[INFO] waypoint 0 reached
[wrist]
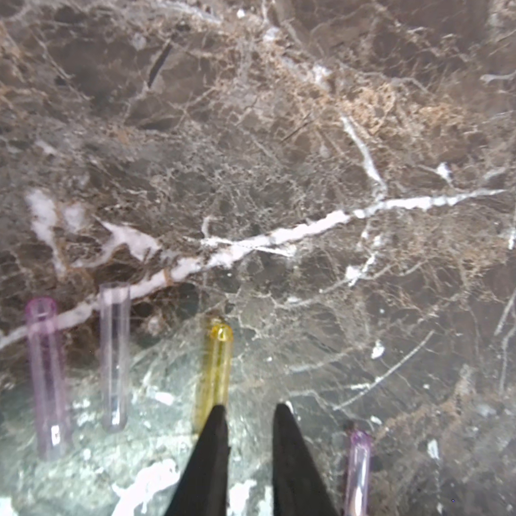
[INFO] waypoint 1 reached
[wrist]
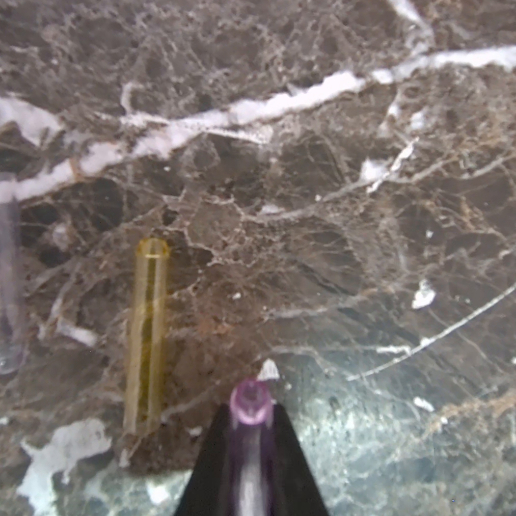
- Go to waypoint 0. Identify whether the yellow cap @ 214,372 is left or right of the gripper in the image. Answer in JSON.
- {"estimate": "left"}
